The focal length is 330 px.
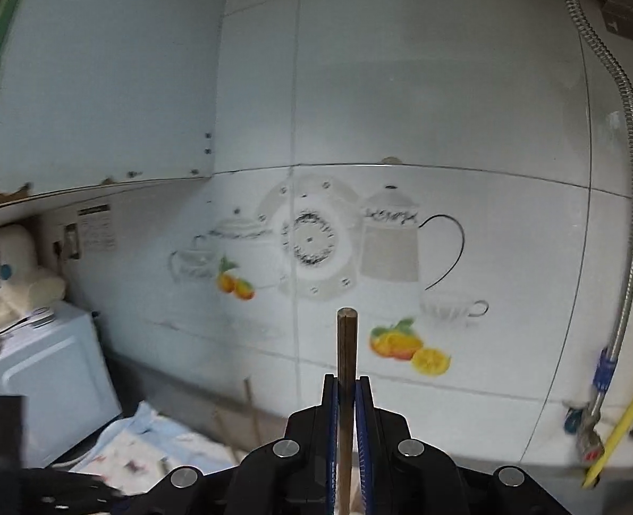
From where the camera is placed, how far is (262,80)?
1.216ft

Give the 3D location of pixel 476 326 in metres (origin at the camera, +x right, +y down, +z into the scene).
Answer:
(0.174, 0.072, 0.320)

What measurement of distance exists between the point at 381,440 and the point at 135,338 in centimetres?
66.9

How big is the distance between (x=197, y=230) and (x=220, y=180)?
0.08 metres

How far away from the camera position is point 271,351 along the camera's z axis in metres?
0.45

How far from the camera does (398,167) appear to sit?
0.33 m

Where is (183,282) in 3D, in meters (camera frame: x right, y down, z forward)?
(-0.213, 0.035, 0.493)

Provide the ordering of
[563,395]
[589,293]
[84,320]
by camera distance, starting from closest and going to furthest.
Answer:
[589,293], [563,395], [84,320]

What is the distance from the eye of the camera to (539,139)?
258 millimetres

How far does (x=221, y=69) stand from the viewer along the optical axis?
0.39 meters

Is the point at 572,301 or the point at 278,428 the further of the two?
the point at 278,428

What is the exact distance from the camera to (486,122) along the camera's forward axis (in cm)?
27.9

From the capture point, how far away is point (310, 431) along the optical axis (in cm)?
8.2

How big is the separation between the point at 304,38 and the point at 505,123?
25.1cm

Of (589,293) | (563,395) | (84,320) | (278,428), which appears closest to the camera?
(589,293)

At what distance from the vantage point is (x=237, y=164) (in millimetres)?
408

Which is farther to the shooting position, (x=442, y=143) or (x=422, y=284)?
(x=422, y=284)

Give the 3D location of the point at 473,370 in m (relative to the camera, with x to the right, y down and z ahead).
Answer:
(0.181, 0.126, 0.329)

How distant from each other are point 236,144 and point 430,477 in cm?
41.8

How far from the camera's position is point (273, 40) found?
0.35 metres

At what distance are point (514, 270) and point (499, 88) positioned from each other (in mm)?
192

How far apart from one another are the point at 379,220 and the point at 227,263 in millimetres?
221

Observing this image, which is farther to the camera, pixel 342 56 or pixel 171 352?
pixel 171 352
